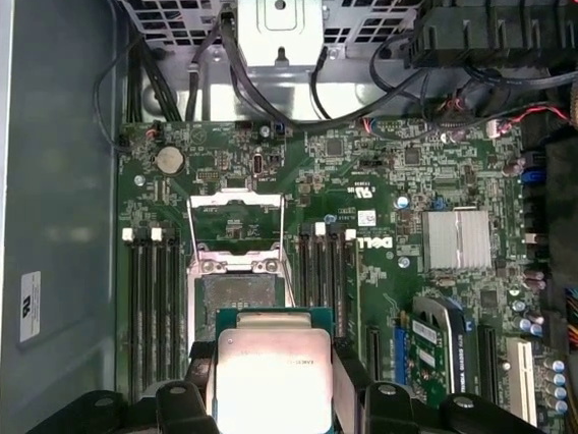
[request] For someone looking through this camera's viewfinder, is the chip @ <411, 154> on their left or right?
[reply] right
[request] Where, left or right, would the chip @ <411, 154> be in a left-right mirrored copy of the picture?
[reply] left
